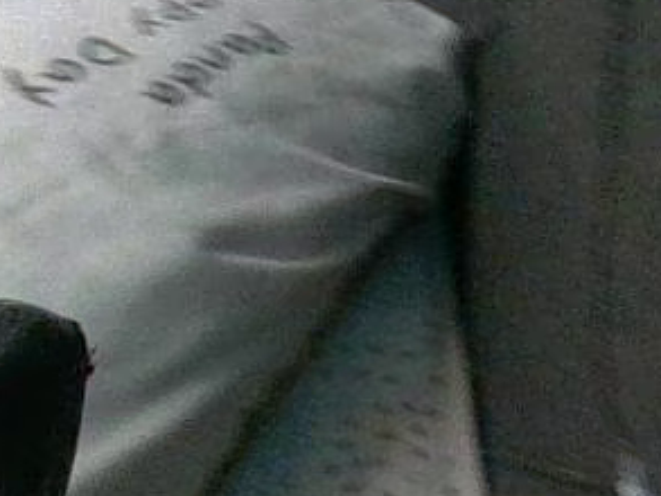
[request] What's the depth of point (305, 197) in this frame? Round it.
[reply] around 0.42 meters
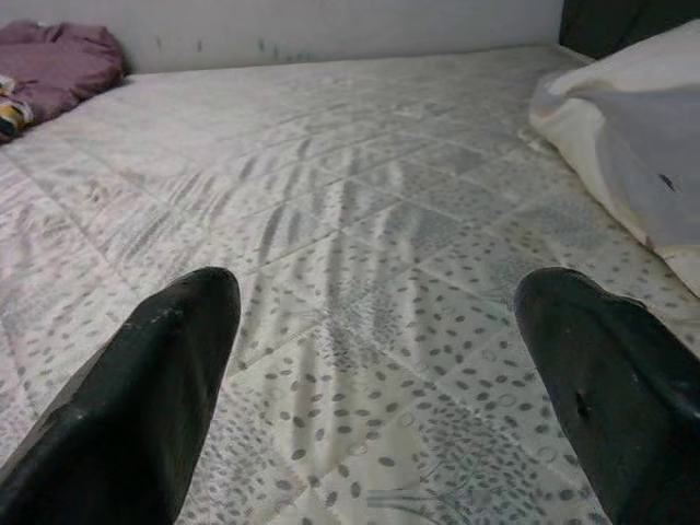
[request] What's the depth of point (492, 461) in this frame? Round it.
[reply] around 0.24 meters
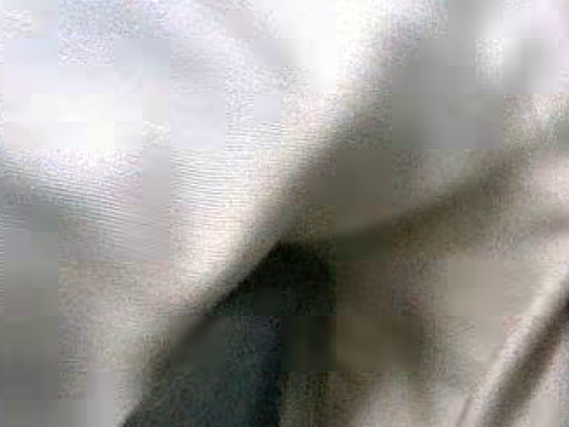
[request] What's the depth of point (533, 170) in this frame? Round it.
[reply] around 0.09 meters
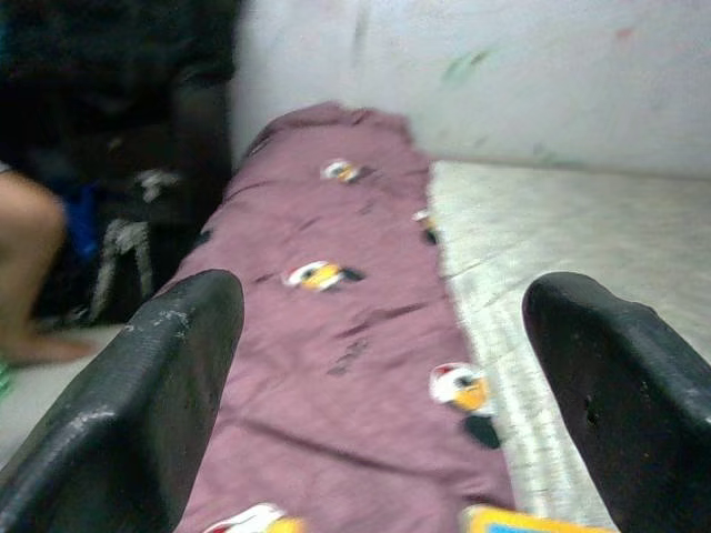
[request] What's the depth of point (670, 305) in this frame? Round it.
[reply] around 0.77 meters
